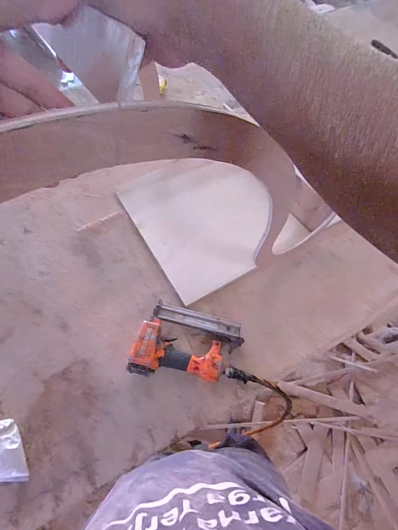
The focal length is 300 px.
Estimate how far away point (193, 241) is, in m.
0.81
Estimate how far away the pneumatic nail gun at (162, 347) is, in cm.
67.1
